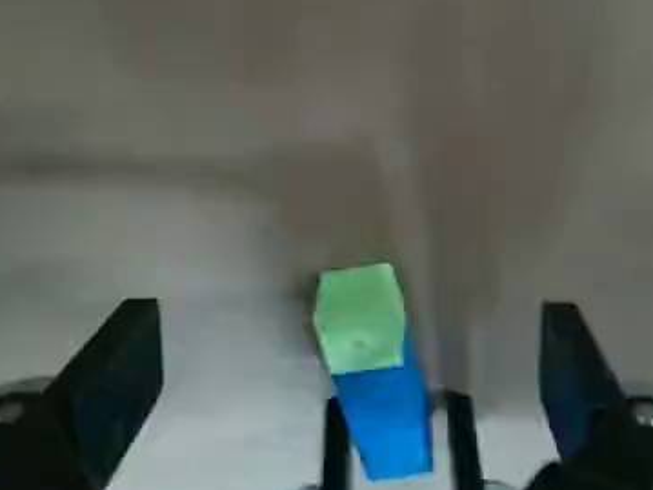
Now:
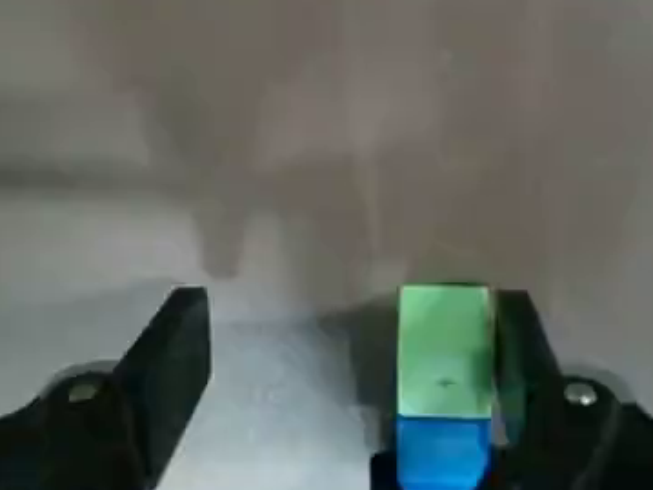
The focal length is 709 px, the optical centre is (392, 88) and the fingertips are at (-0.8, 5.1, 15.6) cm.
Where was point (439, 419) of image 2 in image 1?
[360, 373]
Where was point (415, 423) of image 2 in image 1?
[344, 378]
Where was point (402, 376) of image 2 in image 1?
[327, 343]
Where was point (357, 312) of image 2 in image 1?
[308, 282]
